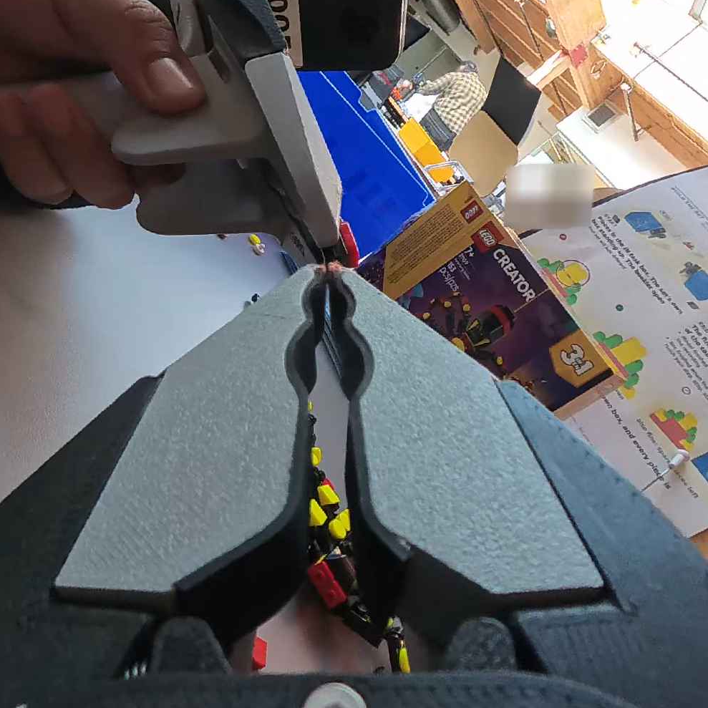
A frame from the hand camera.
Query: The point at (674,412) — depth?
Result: 48cm.
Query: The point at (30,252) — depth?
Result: 21cm.
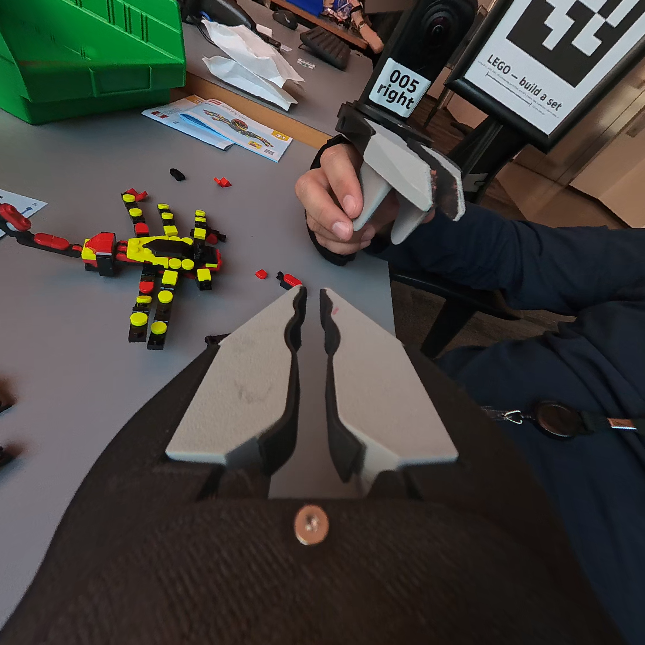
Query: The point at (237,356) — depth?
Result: 9cm.
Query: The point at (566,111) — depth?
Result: 55cm.
